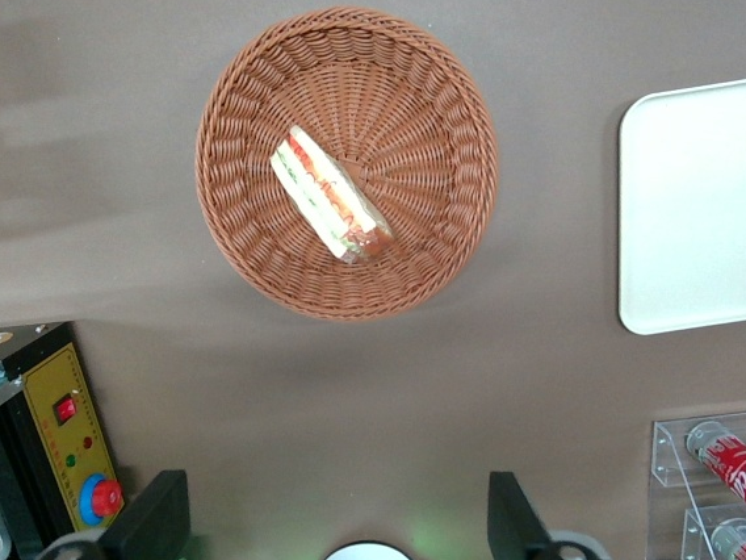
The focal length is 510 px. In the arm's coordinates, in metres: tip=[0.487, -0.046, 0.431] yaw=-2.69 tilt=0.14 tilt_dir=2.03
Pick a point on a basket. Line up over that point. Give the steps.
Basket: pixel (381, 95)
Going straight down, the gripper lands at: (366, 248)
Error right in the picture ≈ 0.018 m
Error up in the picture ≈ 0.158 m
Picture right, in the arm's axes = (cos(yaw), sin(yaw)) = (cos(-2.69), sin(-2.69)) = (-0.900, -0.436)
Picture up, in the arm's axes = (-sin(yaw), cos(yaw)) = (0.436, -0.900)
Move = error right · picture right + error up · picture up = 0.018 · (-0.900, -0.436) + 0.158 · (0.436, -0.900) = (0.053, -0.150) m
Target = tip + move = (0.487, -0.046) + (0.053, -0.150) = (0.540, -0.196) m
Length of the move = √(0.053² + (-0.150)²) = 0.159 m
Lined up before moving (within 0.02 m)? 0.159 ≥ 0.02, so no
